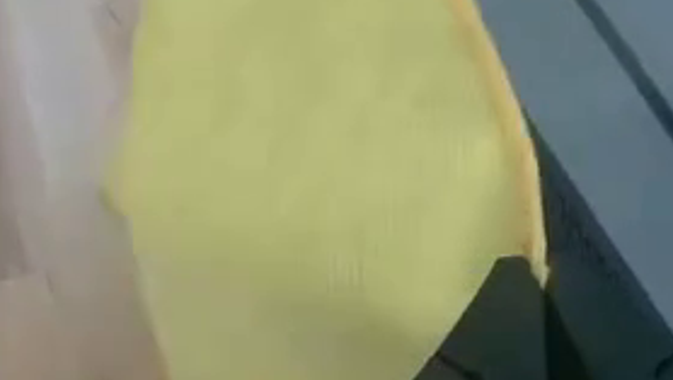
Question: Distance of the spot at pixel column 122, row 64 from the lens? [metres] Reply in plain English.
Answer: It's roughly 0.499 metres from the lens.

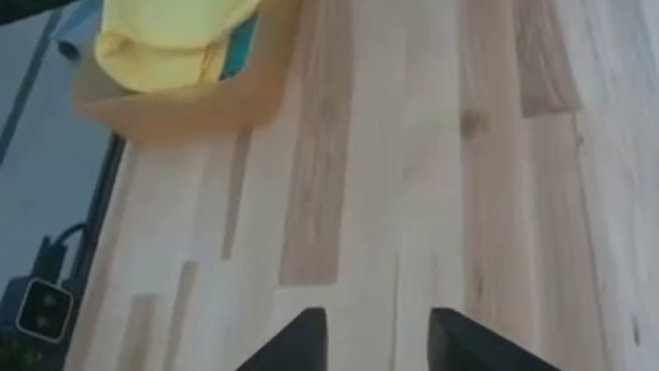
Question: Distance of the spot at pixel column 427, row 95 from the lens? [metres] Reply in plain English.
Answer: It's roughly 0.446 metres from the lens.

